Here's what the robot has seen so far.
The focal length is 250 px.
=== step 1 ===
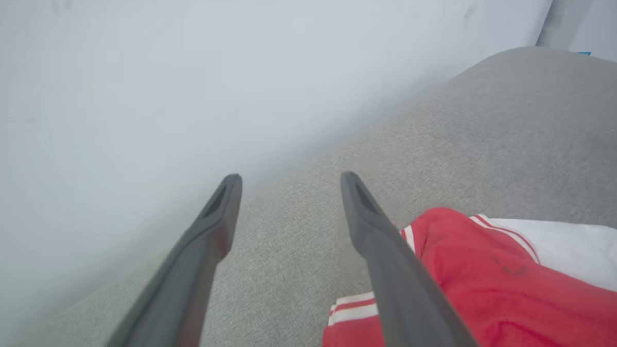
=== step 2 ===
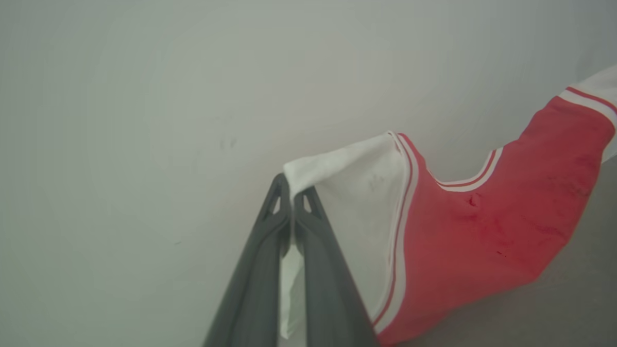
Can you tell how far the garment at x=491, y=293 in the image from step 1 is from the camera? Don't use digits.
eighteen centimetres
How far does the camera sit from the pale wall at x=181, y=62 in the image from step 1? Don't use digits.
thirty-three centimetres
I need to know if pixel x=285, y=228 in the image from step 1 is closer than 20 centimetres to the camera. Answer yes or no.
no
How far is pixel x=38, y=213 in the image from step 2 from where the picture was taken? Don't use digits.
twenty-six centimetres
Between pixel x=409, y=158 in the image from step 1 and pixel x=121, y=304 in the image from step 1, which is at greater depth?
pixel x=409, y=158 in the image from step 1
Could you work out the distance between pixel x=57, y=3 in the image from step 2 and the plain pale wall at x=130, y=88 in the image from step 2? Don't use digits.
nine centimetres
